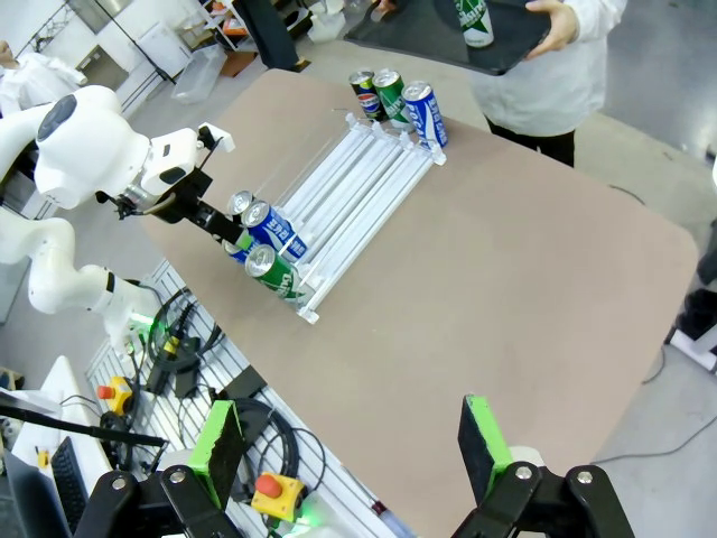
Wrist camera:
If the camera rolled a full turn around its lens axis, which side of the image would the black tray at [513, 22] be on, left or right?
right
To turn away from the black tray at [513, 22], should the wrist camera pan left or right?
left
